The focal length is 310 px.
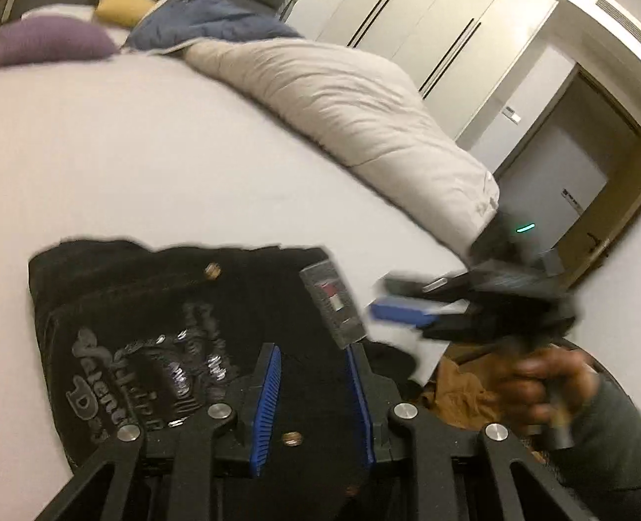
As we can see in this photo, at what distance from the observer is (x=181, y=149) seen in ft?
1.439

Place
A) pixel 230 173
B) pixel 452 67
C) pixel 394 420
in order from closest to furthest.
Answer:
pixel 394 420 < pixel 230 173 < pixel 452 67

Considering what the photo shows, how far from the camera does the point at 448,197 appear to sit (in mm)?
703

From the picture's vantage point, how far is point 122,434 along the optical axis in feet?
0.189

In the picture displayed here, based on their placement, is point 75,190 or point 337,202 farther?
point 337,202

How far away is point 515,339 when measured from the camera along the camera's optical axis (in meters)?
0.214

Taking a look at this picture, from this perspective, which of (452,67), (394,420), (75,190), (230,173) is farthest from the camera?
(452,67)

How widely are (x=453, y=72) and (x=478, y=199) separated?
2.197 m

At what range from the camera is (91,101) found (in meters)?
0.401

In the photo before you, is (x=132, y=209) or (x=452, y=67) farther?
(x=452, y=67)

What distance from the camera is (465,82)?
7.143 ft

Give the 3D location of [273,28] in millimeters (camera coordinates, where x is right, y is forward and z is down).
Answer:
(-183, 974, -952)

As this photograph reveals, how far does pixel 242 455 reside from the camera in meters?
0.061

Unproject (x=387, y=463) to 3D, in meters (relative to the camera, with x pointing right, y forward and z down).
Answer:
(0.016, 0.060, 0.048)

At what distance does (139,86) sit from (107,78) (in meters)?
0.101

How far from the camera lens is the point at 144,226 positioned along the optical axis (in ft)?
0.947

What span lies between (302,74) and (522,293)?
71.9 centimetres

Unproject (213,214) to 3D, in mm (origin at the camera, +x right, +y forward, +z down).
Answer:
(-134, 367, -60)

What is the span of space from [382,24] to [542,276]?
9.551 feet

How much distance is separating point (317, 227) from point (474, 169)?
627mm

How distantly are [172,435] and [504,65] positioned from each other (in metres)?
3.097

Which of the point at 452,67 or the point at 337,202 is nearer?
the point at 337,202

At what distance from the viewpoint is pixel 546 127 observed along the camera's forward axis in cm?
251.7
